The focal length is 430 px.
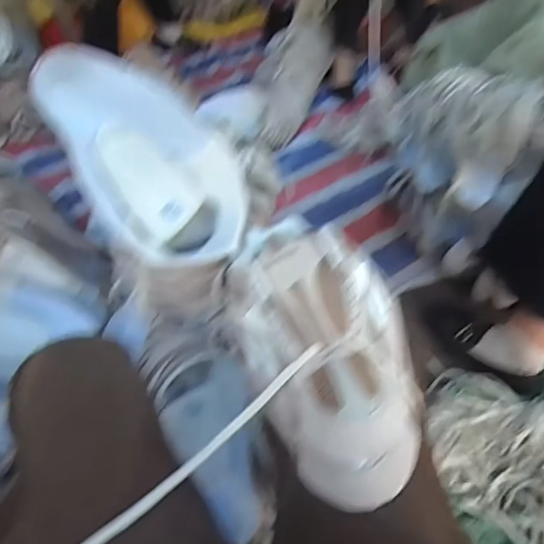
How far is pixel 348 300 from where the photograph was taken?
38.7cm

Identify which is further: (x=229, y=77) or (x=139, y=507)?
(x=229, y=77)

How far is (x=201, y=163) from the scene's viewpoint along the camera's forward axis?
509 mm

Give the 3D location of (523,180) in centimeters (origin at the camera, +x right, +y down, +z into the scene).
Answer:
(45.4, -16.5, 78.4)

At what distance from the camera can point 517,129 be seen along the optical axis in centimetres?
73.7

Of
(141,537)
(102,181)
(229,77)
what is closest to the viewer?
(141,537)

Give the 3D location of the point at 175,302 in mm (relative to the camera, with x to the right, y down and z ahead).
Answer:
(-112, 35, 503)

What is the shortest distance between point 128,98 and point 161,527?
408 mm

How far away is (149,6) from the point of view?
149.1 centimetres

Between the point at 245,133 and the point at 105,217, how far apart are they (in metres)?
0.802

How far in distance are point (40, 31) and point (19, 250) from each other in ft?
3.572

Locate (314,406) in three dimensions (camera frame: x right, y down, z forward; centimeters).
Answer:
(3.5, 11.3, 36.5)

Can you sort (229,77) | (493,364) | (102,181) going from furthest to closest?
(229,77), (493,364), (102,181)

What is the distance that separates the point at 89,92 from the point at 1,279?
0.482 meters

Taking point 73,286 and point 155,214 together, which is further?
point 73,286

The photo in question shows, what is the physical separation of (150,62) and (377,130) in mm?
697

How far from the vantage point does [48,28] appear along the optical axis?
144.3cm

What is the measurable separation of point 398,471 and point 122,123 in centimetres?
42.0

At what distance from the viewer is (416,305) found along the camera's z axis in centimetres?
95.6

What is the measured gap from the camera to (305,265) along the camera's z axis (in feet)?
1.302

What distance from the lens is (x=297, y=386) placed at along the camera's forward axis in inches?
15.07

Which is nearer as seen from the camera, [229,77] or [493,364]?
[493,364]

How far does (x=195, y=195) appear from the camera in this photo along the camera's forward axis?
0.509 meters
